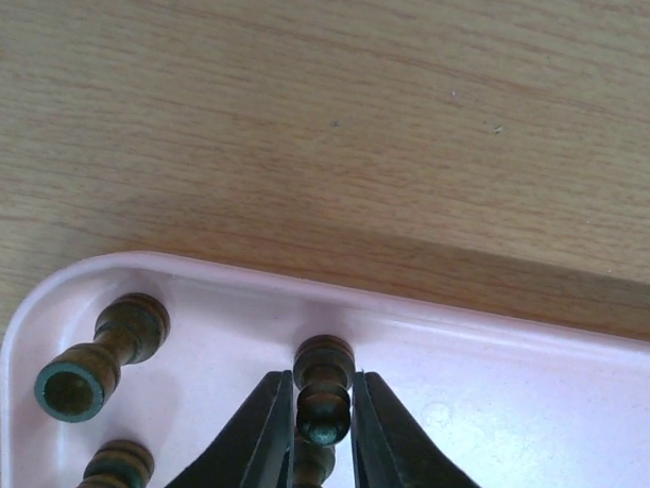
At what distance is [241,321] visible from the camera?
0.348 ft

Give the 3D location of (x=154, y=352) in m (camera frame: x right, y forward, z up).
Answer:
(-0.042, 0.102, -0.027)

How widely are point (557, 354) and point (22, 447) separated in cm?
14.3

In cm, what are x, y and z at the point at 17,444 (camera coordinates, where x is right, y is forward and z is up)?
(-8.0, 10.5, -5.2)

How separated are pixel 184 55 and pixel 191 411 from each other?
0.299 ft

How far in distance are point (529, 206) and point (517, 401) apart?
0.175 feet

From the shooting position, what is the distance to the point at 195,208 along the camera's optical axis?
0.101 metres

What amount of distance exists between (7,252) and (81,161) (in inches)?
1.27

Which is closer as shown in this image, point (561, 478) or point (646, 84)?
point (646, 84)

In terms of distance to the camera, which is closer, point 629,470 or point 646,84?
point 646,84

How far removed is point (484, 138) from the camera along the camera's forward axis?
9.7cm

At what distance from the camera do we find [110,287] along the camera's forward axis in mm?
102

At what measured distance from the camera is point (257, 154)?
0.322ft

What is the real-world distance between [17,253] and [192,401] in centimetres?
5.9

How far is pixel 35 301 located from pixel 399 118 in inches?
3.66

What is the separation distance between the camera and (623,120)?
0.096m

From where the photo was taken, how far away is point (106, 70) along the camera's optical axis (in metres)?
0.093

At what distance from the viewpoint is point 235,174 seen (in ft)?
0.326

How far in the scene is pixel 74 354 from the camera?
0.078 metres

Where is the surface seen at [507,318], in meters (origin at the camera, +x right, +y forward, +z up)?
(0.044, 0.099, -0.018)
